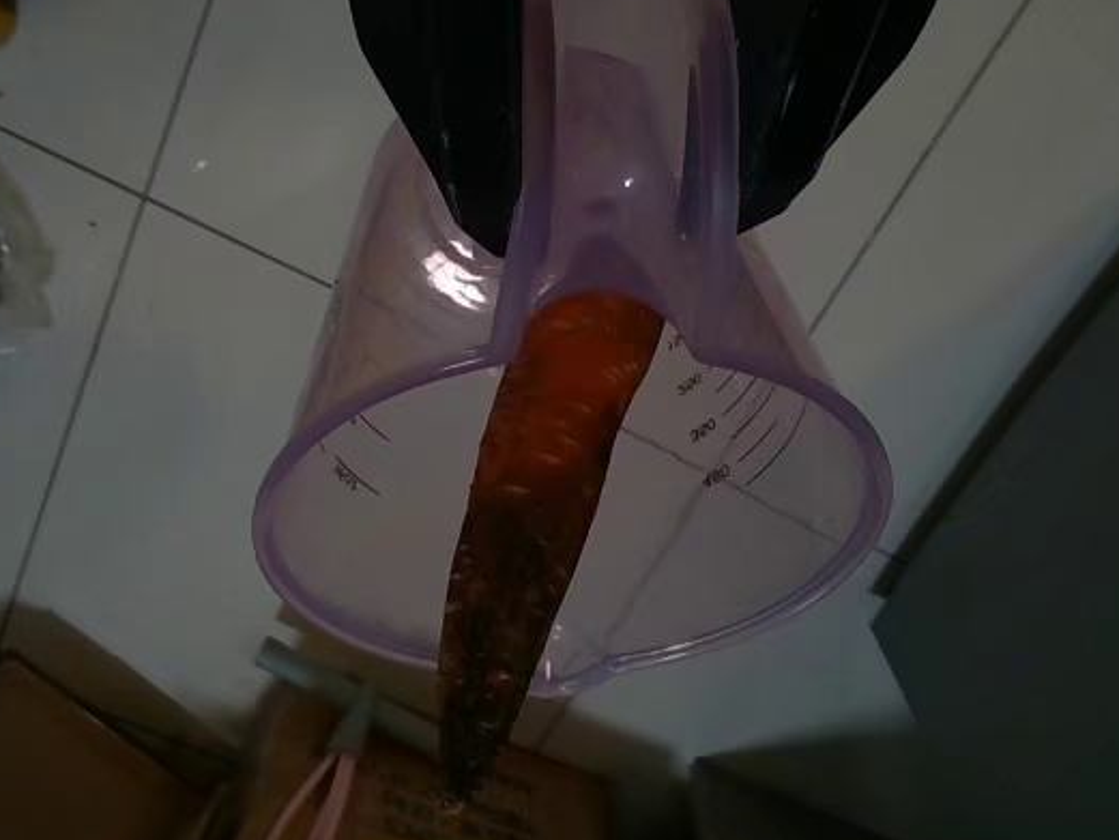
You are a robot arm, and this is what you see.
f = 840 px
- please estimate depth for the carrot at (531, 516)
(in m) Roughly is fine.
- 0.10 m.
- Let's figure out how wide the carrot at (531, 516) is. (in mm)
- 15 mm.
